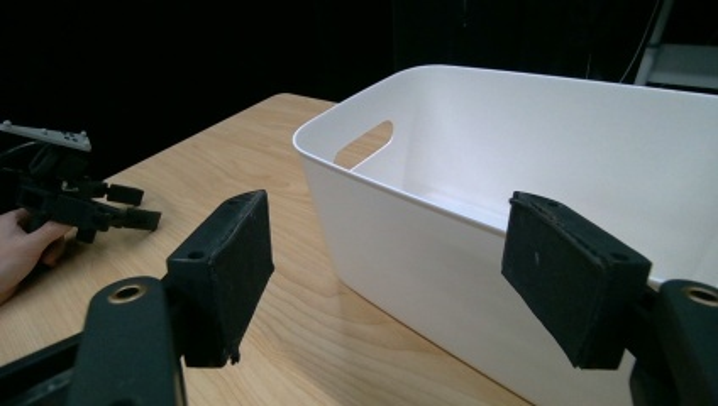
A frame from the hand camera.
Along the viewing direction, how far away is the surface at (710, 166)?
0.244 m
Figure out whether the surface at (309, 342) or the surface at (46, 263) is nearer the camera.
The surface at (309, 342)
Say which is nearer to the lens: the surface at (275, 322) or the surface at (581, 303).
The surface at (581, 303)
For the surface at (539, 112) and the surface at (556, 24), whose distance to the camera is larger?
The surface at (556, 24)
